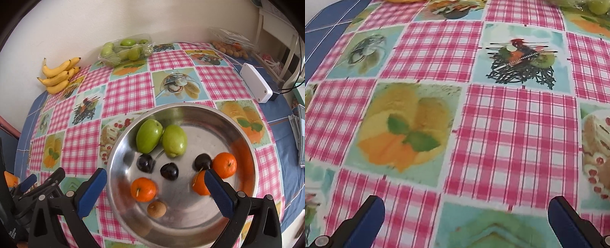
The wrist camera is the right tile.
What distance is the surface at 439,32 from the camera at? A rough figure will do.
29 centimeters

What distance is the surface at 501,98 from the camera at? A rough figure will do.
22 centimeters

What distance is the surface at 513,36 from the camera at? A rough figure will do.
27 centimeters

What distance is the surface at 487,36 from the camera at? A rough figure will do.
27 centimeters

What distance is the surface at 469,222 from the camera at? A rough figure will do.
16 centimeters

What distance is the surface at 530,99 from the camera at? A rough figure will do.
21 centimeters

